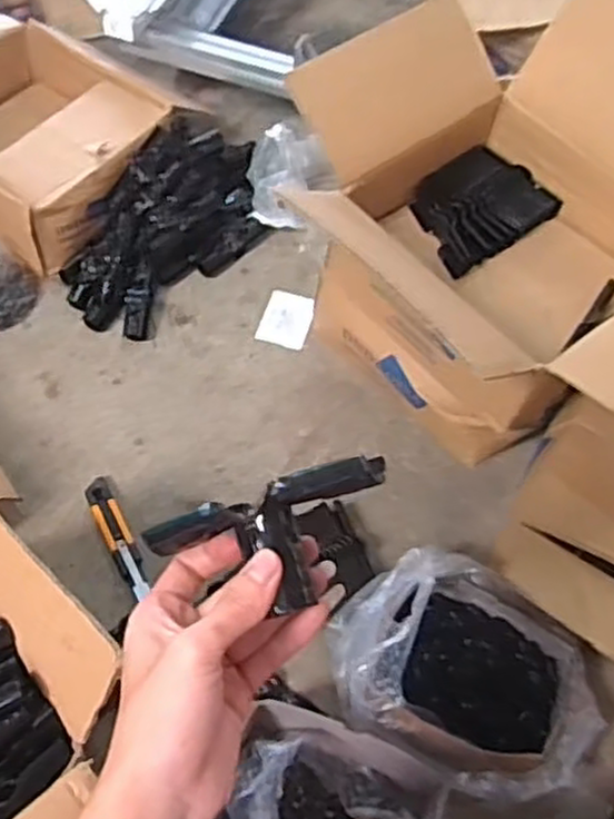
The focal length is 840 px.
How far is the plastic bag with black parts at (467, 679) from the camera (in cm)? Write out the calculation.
Edge pixels: (350, 601), (593, 758)
True size ≈ 30.5 cm
Size in pixels = sqrt((593 - 350)^2 + (758 - 601)^2) = 289 px
Distance from the camera = focal length * true size / size in pixels = 840 * 30.5 / 289 = 88.7 cm
